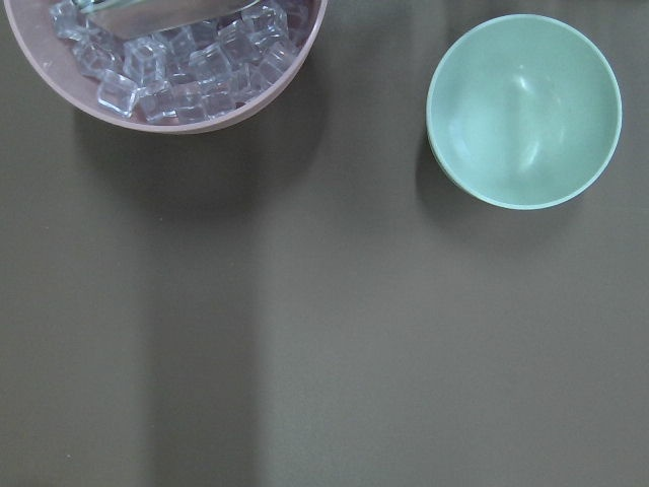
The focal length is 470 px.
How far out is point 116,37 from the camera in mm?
312

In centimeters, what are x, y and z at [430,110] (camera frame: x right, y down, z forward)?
(7.1, -9.0, 31.9)

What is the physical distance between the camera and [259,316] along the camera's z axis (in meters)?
0.372

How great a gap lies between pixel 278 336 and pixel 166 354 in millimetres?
89

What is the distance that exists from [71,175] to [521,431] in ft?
1.351

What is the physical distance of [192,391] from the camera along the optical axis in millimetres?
371

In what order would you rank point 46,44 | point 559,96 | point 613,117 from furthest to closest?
point 559,96
point 613,117
point 46,44

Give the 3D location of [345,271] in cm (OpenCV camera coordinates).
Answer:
(1.6, 2.3, 37.3)

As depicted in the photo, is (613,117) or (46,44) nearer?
(46,44)

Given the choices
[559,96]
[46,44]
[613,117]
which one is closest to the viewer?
[46,44]

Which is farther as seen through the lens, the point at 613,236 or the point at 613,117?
the point at 613,236

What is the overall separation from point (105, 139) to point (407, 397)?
0.315 m

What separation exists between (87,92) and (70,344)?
19.5 cm

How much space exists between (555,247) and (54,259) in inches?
15.68

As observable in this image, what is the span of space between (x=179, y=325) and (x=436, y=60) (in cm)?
29.4

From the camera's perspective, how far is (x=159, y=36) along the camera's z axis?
1.014 feet

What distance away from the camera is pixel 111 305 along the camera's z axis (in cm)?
37.1

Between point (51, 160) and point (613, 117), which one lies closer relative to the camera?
point (613, 117)

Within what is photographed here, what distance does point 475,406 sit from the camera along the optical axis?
37.3 cm

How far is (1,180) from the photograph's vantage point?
1.215ft

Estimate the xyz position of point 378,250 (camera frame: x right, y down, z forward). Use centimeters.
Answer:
(4.2, 0.6, 37.3)

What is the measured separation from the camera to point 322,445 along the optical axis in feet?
1.220

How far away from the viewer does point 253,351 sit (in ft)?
1.220
